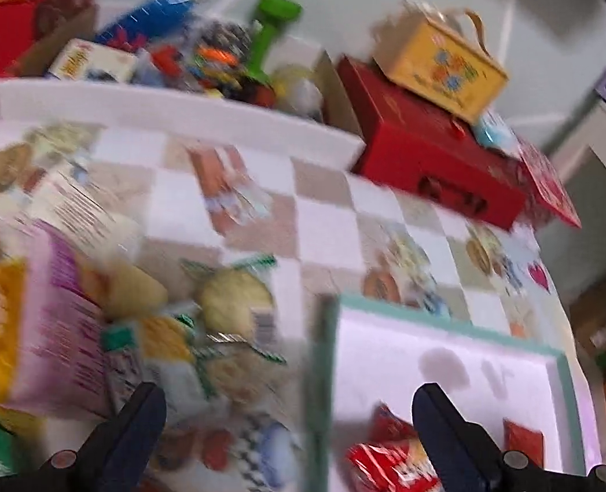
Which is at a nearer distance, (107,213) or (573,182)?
(107,213)

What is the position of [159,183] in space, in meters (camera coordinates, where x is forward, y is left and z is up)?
(0.269, 0.115, 0.053)

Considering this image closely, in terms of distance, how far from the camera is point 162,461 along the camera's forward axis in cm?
15.8

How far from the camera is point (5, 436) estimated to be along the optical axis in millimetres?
100

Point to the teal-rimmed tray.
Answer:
[322, 358]

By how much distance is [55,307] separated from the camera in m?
0.133

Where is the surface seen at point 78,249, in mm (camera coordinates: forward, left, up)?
(200, 146, 2)

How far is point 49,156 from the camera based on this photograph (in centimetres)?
23.6

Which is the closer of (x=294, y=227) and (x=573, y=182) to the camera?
(x=294, y=227)

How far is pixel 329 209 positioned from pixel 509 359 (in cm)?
23.7

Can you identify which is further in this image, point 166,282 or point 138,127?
point 138,127

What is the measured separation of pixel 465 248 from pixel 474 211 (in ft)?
0.591

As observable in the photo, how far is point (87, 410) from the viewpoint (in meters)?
0.137

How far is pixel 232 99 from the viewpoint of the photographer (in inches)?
17.73

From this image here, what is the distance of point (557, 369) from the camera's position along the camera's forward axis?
31.0cm

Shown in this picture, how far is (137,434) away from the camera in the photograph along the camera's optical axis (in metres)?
0.077

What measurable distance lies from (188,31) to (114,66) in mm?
174

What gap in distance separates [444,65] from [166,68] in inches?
16.73
